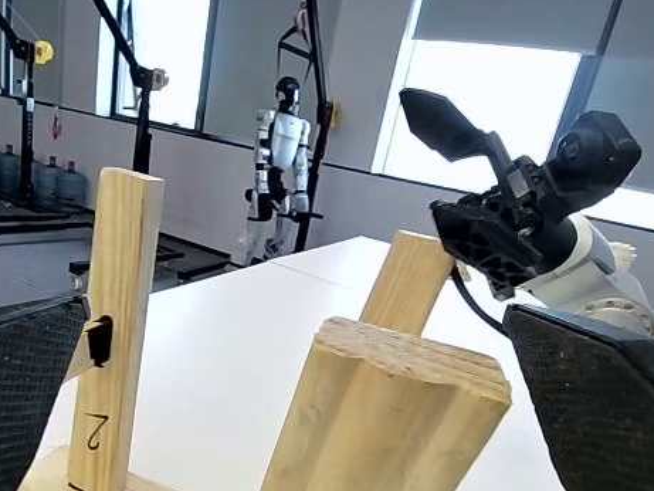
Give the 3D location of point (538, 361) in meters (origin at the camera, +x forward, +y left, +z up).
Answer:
(0.085, -0.041, -0.023)

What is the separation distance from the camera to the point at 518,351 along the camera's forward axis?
96mm

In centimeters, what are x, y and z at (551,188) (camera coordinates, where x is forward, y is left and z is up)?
(24.8, -12.4, 3.1)

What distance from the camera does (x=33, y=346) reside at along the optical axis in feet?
0.242

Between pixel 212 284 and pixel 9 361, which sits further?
pixel 212 284

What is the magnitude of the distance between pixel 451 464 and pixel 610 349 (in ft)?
0.192

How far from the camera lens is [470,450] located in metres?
0.106

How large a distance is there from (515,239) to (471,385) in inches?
6.50

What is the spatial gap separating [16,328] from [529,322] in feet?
0.315

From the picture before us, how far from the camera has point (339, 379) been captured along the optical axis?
108 millimetres

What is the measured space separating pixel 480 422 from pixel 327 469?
0.140 ft

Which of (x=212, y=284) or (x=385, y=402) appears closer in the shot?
(x=385, y=402)

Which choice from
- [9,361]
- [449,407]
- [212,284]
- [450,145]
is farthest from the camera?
[212,284]

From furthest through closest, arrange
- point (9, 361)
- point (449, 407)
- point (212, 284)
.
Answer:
point (212, 284) → point (449, 407) → point (9, 361)

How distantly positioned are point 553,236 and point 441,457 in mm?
203

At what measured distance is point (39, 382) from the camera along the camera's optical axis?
0.248 ft

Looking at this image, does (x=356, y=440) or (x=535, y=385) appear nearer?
(x=535, y=385)

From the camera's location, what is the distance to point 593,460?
68 millimetres

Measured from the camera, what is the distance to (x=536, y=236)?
0.261m

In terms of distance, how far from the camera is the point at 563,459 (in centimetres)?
7.6

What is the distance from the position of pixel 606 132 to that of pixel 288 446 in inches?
10.06

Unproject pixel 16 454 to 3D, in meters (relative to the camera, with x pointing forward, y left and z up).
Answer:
(0.068, 0.052, -0.035)

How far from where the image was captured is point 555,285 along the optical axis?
29.7 centimetres
